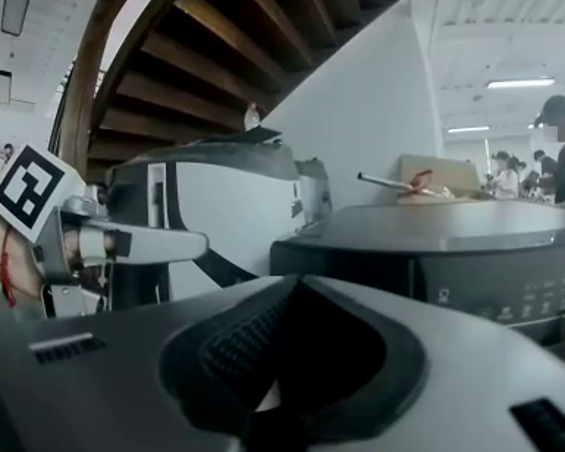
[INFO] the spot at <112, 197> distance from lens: 0.6 m.
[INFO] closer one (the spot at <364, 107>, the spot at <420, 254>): The spot at <420, 254>.
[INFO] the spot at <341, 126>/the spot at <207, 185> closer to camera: The spot at <207, 185>.
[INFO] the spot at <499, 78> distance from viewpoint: 1.9 m.
